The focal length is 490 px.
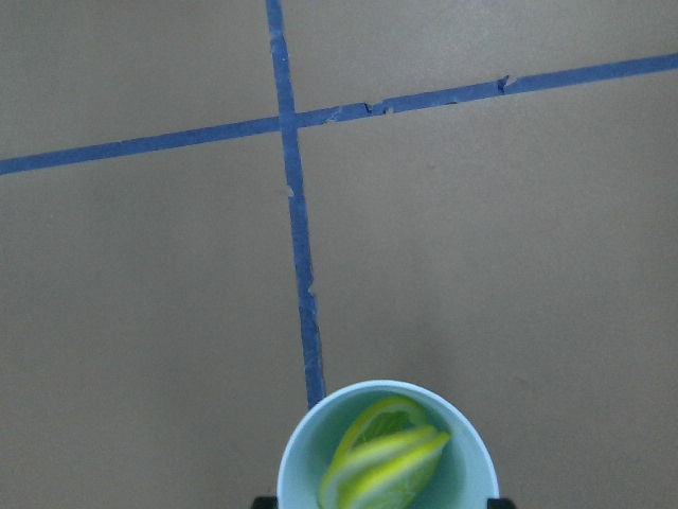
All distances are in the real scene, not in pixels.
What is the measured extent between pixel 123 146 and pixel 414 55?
0.187 m

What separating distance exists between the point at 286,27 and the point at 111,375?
23.4 centimetres

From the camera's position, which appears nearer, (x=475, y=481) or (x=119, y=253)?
(x=475, y=481)

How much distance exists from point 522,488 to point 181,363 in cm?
19.0

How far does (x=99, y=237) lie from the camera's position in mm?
292

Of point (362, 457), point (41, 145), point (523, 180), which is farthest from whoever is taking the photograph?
point (41, 145)

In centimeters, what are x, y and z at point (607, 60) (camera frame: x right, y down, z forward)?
(15.7, -11.2, 28.6)

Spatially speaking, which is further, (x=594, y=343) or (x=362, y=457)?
(x=594, y=343)

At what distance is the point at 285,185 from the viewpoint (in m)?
0.288

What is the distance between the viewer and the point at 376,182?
284 mm

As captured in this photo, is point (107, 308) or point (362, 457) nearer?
point (362, 457)

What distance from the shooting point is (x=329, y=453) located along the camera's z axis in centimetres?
20.7

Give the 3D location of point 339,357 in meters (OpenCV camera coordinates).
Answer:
(0.000, 0.057, 0.266)

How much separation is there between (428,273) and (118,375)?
0.599ft

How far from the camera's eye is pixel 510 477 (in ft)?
0.809

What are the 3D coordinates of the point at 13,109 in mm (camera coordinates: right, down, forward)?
(-212, -93, 316)

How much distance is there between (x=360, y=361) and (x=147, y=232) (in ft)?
0.478

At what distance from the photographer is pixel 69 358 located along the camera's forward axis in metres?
0.279

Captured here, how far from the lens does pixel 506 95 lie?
0.943 ft

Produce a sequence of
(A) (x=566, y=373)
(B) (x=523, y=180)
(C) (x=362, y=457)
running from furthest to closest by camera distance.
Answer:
(B) (x=523, y=180) → (A) (x=566, y=373) → (C) (x=362, y=457)

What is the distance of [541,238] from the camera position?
0.884 feet

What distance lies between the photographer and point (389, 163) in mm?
286

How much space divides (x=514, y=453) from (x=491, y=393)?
0.101 ft
